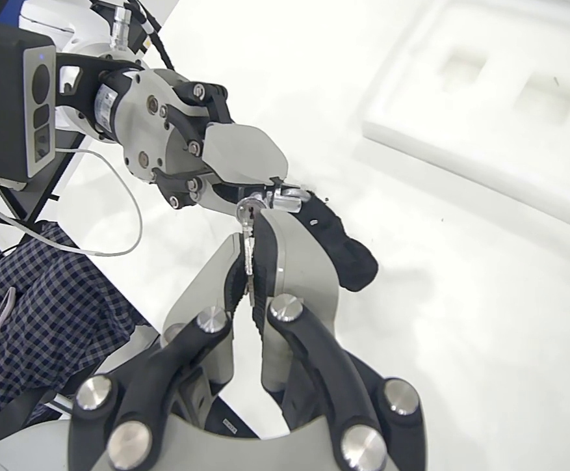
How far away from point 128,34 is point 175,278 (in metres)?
0.326

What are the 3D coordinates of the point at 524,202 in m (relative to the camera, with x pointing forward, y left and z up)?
(0.338, -0.255, 0.035)

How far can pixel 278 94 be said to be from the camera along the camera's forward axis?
1.524 ft

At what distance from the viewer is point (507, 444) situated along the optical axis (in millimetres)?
308

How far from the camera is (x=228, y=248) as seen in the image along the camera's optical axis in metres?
0.116

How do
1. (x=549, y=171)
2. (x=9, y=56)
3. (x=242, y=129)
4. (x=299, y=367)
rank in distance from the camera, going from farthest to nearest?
1. (x=549, y=171)
2. (x=242, y=129)
3. (x=9, y=56)
4. (x=299, y=367)

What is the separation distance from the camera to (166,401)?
6.2 cm

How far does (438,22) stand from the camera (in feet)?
1.235

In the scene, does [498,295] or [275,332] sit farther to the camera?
[498,295]

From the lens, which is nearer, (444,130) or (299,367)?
(299,367)

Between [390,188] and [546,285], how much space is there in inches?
7.51

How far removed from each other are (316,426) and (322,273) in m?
0.039

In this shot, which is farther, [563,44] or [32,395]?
[32,395]

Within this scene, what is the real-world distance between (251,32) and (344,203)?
1.117 feet

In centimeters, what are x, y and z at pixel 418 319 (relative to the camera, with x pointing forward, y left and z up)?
(35.5, -14.8, -9.4)

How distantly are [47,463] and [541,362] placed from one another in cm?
51.3

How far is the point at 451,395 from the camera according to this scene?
1.087 ft

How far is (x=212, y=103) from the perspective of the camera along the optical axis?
186 millimetres

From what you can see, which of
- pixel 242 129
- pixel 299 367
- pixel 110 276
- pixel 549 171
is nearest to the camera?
pixel 299 367

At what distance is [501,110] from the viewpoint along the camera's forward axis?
0.340m

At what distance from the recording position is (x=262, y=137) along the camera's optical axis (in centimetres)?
19.1

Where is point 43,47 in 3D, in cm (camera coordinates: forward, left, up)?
(12.5, 11.0, 8.6)

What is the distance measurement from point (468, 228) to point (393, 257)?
88 mm
